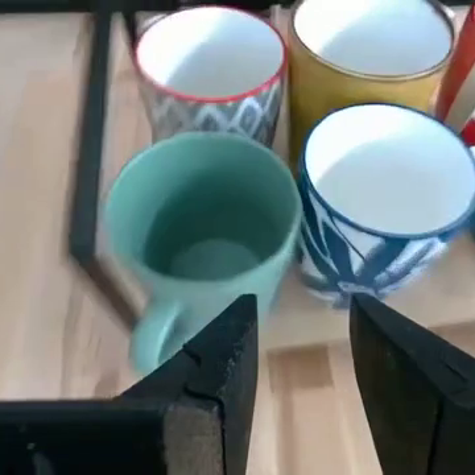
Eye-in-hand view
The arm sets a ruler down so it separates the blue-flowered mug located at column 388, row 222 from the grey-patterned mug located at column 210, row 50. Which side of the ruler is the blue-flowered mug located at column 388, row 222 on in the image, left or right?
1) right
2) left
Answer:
1
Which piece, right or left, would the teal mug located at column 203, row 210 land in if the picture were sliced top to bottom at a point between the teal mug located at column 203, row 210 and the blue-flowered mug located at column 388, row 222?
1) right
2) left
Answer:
2
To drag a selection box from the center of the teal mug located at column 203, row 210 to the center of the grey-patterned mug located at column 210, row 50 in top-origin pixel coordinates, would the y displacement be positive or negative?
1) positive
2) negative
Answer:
2
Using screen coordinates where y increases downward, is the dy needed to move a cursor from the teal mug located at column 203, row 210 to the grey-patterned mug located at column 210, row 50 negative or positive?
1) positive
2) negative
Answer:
2
